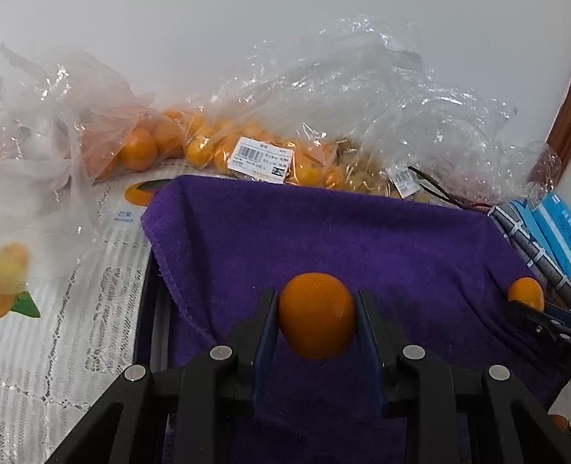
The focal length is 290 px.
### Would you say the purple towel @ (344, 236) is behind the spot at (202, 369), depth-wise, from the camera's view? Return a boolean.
True

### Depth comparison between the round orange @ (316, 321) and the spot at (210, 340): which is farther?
The spot at (210, 340).

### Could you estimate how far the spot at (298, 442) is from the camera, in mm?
Around 110 mm.

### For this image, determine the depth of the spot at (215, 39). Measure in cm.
Around 27.5 cm.

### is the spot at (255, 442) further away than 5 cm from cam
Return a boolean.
True

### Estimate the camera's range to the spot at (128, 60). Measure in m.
Around 0.267 m.

